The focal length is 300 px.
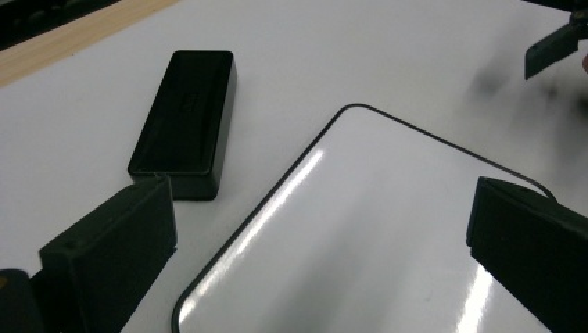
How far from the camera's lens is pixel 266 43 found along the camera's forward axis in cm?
30.7

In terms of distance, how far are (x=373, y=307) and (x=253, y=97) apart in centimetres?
18.4

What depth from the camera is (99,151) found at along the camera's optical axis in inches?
8.65

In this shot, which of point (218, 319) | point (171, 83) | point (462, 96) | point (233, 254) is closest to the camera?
point (218, 319)

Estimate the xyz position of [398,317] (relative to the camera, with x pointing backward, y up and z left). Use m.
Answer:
(-0.155, -0.078, -0.054)

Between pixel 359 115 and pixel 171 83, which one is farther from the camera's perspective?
pixel 359 115

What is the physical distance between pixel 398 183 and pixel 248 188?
0.102m

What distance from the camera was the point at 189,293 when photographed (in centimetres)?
16.1

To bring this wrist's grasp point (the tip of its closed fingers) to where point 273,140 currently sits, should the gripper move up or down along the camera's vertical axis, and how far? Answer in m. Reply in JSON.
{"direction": "up", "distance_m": 0.027}

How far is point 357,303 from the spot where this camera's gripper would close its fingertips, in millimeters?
83

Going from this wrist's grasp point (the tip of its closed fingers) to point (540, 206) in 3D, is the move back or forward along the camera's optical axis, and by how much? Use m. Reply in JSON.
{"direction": "back", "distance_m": 0.046}

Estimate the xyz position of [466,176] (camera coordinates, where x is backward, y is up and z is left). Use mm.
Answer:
(-210, -7, -121)

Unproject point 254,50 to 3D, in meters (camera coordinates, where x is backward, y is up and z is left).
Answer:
(-0.300, 0.116, 0.040)

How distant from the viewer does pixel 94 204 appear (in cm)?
19.3

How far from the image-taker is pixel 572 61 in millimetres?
302

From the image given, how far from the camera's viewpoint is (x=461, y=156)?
22.1 cm

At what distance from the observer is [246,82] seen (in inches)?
10.62

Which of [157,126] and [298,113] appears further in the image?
[298,113]

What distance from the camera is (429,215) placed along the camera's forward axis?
191mm

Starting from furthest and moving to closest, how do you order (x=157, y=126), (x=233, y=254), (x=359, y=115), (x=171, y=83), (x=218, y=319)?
(x=359, y=115) → (x=171, y=83) → (x=157, y=126) → (x=233, y=254) → (x=218, y=319)

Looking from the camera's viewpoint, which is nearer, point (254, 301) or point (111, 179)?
point (254, 301)

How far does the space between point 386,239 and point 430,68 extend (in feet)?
0.630

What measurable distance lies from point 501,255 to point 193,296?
0.144 metres

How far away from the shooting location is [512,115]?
0.254 m

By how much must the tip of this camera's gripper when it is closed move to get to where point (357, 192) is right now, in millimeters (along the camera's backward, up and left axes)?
(-86, -9, -32)

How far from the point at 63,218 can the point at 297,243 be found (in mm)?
148

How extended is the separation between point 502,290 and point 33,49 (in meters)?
0.474
